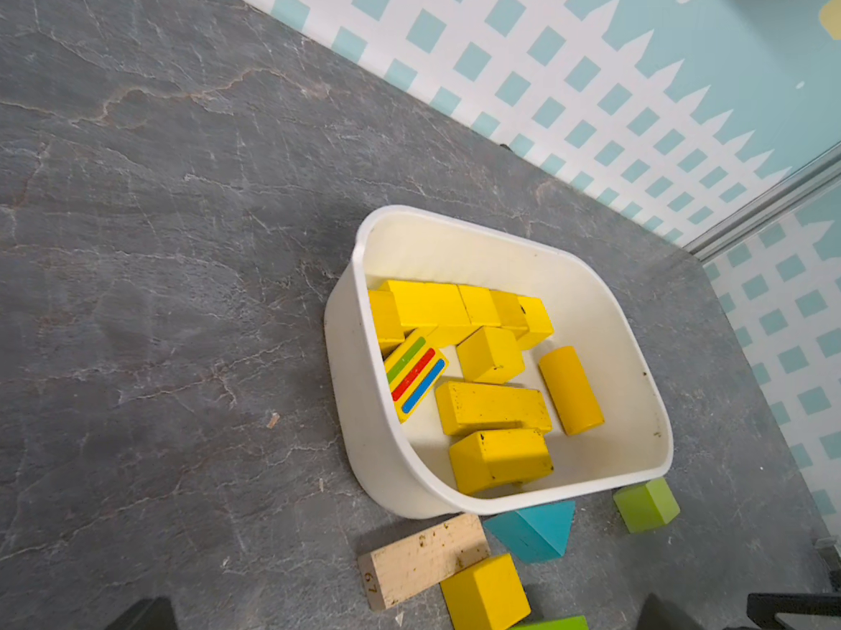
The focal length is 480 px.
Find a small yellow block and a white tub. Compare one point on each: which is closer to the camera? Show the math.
Small yellow block: at (488, 600), depth ≈ 23.5 cm
White tub: at (416, 245), depth ≈ 29.9 cm
Comparison: 23.5 < 29.9
Closer: small yellow block
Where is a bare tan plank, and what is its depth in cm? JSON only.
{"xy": [425, 558], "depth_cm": 24.3}
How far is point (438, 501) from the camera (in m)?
0.221
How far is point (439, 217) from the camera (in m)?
0.288
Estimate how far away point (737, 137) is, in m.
0.635
